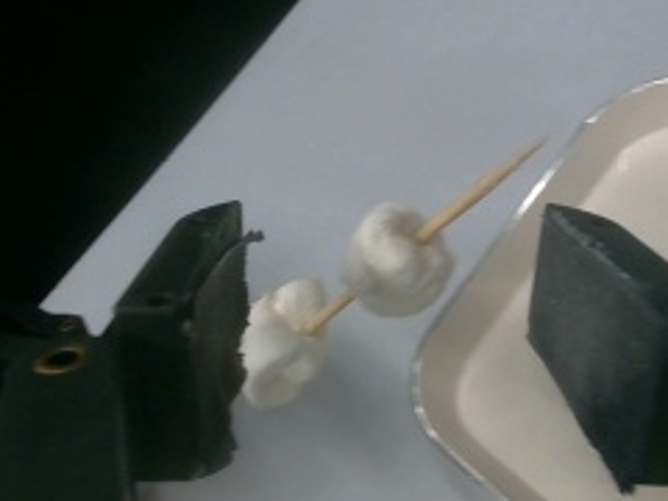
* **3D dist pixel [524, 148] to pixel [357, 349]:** 11.0 cm
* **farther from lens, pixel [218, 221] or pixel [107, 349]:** Pixel [218, 221]
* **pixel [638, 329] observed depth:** 7.6 cm
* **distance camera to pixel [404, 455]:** 21.3 cm
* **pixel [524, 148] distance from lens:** 25.6 cm
